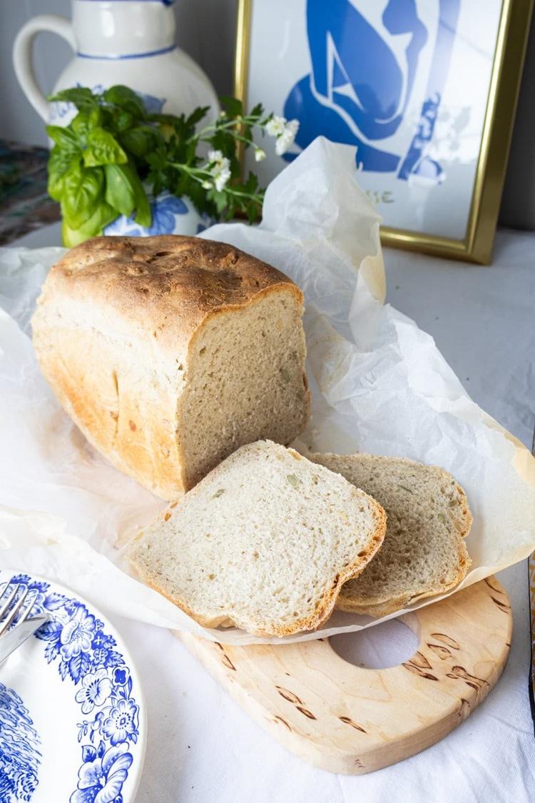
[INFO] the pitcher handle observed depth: 37.6 in
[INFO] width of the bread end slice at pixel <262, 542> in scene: 5.4 in
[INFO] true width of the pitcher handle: 1.9 in
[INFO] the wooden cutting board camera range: 24.0 in
